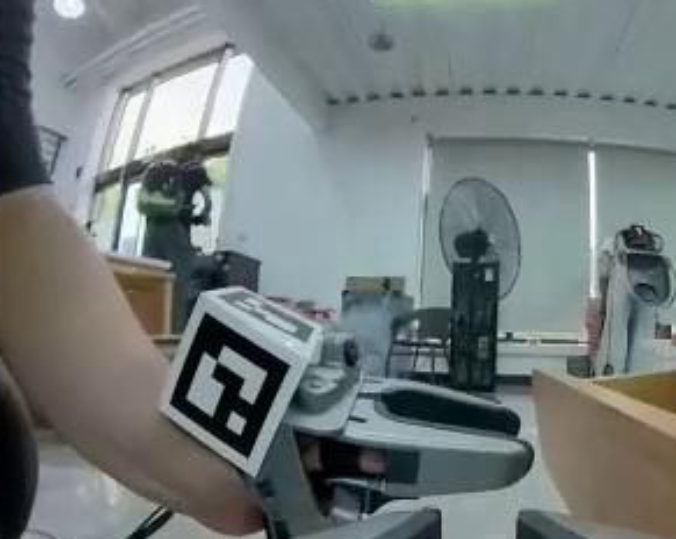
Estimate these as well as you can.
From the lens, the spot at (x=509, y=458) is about 0.5 feet away.
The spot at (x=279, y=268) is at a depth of 13.9 feet.
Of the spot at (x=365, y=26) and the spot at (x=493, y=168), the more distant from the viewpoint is the spot at (x=493, y=168).
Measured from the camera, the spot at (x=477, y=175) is 11.6 feet away.
